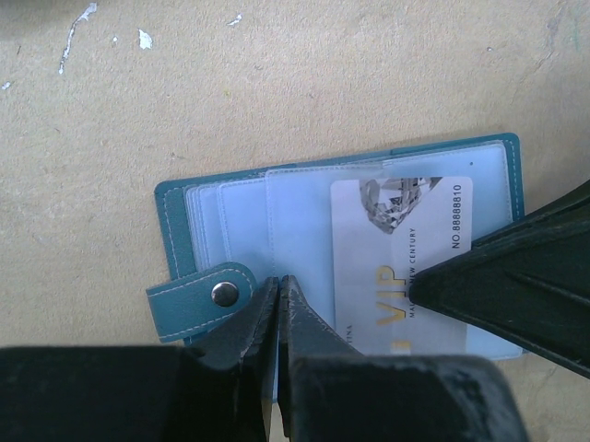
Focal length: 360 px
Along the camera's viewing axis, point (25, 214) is 5.4 in out.
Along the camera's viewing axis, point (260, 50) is 5.8 in out.
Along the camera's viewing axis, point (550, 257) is 4.8 in out.
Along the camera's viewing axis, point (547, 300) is 4.9 in out.
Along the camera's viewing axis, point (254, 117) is 5.9 in out.
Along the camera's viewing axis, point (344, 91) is 6.1 in out.
